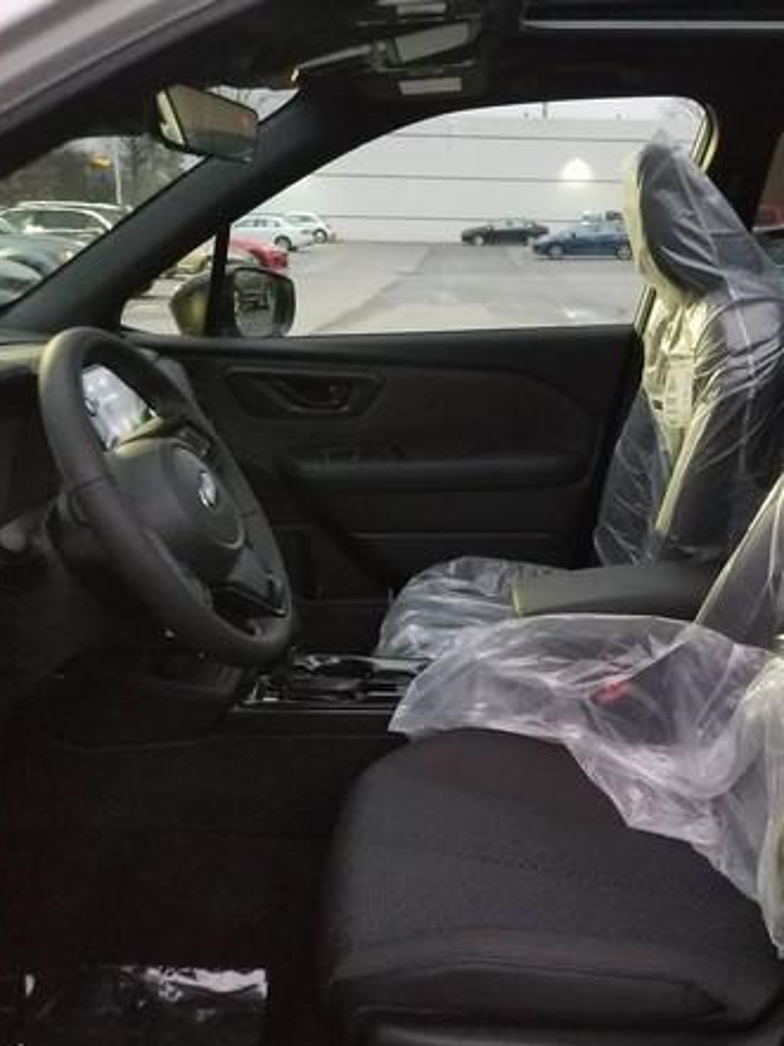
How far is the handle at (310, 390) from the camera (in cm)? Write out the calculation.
Edge pixels: (225, 385), (379, 390)
Real size: about 29.2 cm
Size in the image = sqrt((379 - 225)^2 + (390 - 385)^2) = 154 px
Focal length: about 1140 px
Depth = focal length * real size / size in the image = 1140 * 29.2 / 154 = 216.2 cm
